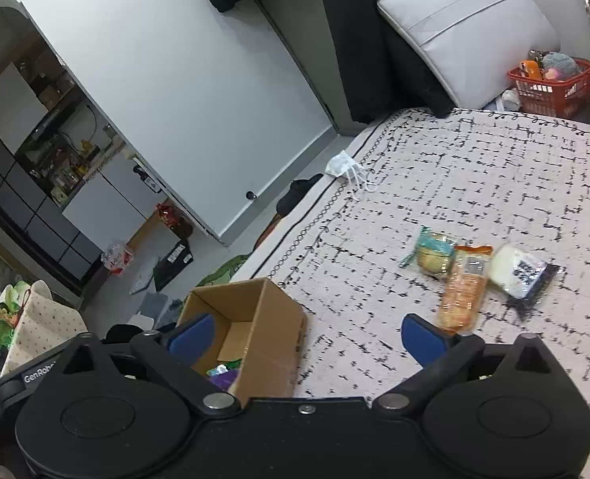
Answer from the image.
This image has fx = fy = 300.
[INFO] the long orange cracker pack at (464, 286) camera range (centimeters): 25.8
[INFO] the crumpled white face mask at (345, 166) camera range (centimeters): 50.2
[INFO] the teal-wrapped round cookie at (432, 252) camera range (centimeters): 32.1
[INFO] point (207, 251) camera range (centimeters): 160.1
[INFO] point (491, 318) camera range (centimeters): 24.6
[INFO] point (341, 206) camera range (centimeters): 50.1
